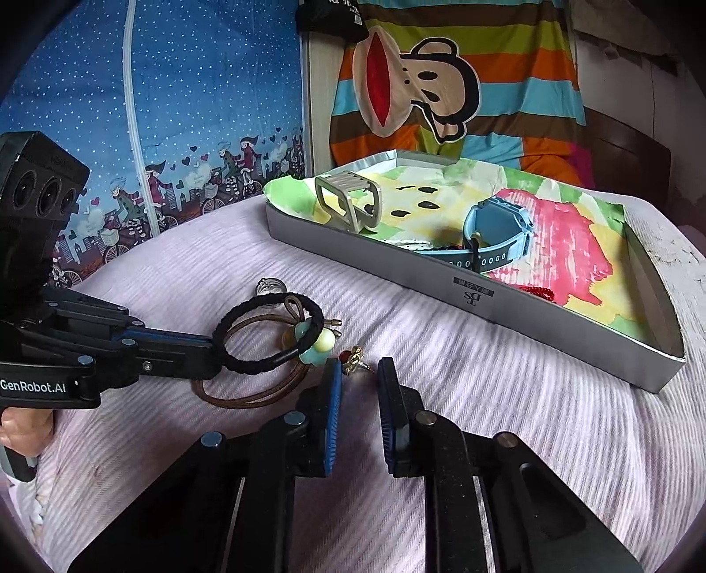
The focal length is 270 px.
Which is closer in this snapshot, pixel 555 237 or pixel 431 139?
pixel 555 237

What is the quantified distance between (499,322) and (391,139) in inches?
46.54

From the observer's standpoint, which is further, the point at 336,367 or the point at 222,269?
the point at 222,269

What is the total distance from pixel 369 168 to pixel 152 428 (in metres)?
0.349

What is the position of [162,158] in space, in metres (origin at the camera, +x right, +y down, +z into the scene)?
(-0.564, -0.407, 0.566)

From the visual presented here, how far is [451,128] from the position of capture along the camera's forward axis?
105.3cm

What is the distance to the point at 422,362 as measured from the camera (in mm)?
124

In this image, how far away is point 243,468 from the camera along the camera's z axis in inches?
2.45

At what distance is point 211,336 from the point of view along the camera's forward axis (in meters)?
0.139

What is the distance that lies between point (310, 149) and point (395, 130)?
0.415 metres

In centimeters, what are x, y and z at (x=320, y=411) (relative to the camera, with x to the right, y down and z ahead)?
(-1.1, 3.7, 8.2)

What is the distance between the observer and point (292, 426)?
7.2cm

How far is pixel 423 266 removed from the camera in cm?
14.7

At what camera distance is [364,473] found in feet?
0.290

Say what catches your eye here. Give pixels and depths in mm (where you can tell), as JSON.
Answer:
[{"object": "blue cartoon wall cloth", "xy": [155, 110]}, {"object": "striped monkey-print blanket", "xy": [441, 88], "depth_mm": 1016}, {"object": "tray", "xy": [441, 273], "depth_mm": 143}]

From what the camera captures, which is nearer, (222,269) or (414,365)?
(414,365)

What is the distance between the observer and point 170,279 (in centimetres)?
16.9

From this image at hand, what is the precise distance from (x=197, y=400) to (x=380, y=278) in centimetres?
13.2
